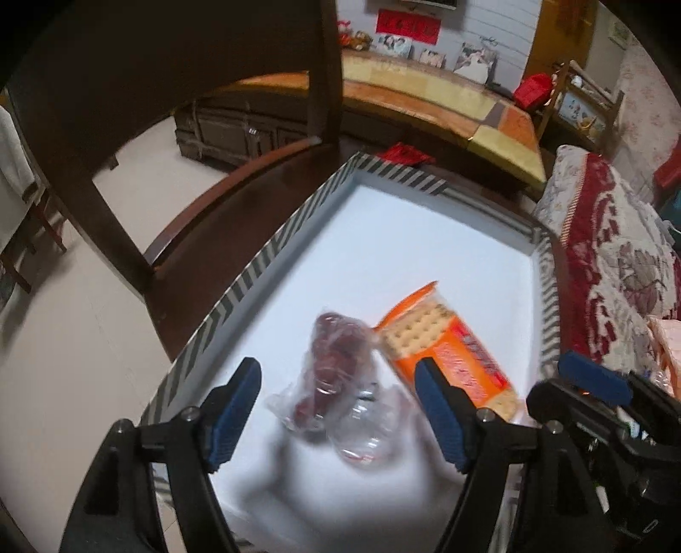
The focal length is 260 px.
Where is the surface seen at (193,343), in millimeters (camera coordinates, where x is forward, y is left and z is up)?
(133, 83, -29)

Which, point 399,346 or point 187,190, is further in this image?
point 187,190

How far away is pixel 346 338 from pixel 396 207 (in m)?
0.169

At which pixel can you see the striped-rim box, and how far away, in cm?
(238,294), 16.2 cm

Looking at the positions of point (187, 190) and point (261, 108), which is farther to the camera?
point (187, 190)

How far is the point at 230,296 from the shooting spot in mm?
153

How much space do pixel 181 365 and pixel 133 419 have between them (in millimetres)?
659

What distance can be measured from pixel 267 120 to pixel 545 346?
83.2 centimetres

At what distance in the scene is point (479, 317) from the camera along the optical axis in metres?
0.189

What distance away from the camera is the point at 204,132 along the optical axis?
0.844 metres

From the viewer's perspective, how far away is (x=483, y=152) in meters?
0.370

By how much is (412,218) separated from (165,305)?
24.4 centimetres

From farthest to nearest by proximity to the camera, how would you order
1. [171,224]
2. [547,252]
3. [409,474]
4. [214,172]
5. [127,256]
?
[214,172], [171,224], [547,252], [127,256], [409,474]

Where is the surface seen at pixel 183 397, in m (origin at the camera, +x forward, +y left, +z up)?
(0.135, 0.097, -0.066)

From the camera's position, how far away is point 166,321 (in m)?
0.181

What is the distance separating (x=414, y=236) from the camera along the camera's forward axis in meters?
0.233

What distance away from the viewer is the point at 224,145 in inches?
33.03

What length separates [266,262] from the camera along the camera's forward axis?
178mm
